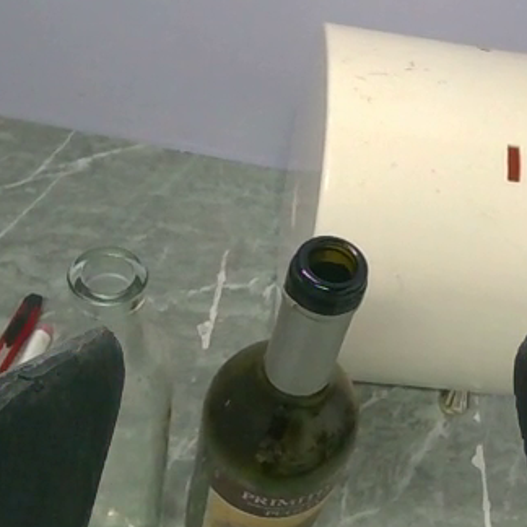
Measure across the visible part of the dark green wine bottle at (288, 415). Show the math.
Actual size ≈ 6.9 cm
Edges: (204, 401), (354, 427)
Size in the image = √((354 − 204)² + (427 − 401)²) = 152 px
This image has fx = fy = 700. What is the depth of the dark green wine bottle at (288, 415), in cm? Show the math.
Distance from the camera = focal length × actual size / size in the image = 700 × 6.9 / 152 = 31.8 cm
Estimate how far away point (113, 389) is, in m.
0.14
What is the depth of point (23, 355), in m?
0.50
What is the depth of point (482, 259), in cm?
39.6
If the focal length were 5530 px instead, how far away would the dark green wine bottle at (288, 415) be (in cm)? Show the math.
Distance from the camera = focal length × actual size / size in the image = 5530 × 6.9 / 152 = 251.0 cm
